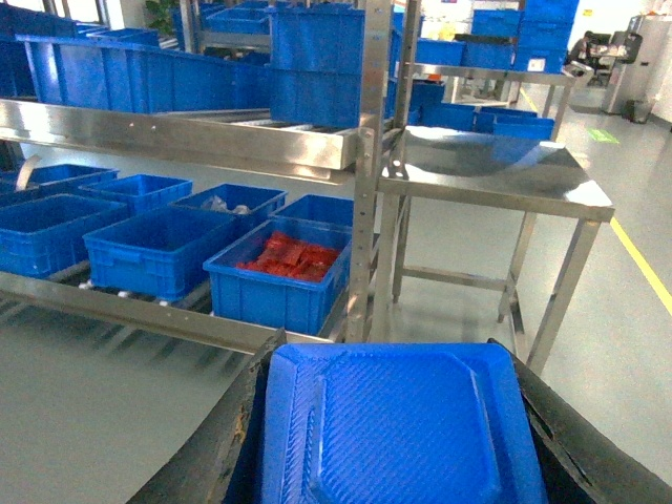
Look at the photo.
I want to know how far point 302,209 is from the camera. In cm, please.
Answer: Close to 193.4 centimeters.
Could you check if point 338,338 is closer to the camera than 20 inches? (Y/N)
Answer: N
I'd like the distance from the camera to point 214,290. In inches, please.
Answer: Around 47.3 inches.
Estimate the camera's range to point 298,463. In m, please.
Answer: Looks like 0.065 meters.
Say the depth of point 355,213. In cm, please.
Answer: It's roughly 107.4 centimeters from the lens.
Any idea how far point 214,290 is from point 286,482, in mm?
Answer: Estimated: 1195 millimeters.
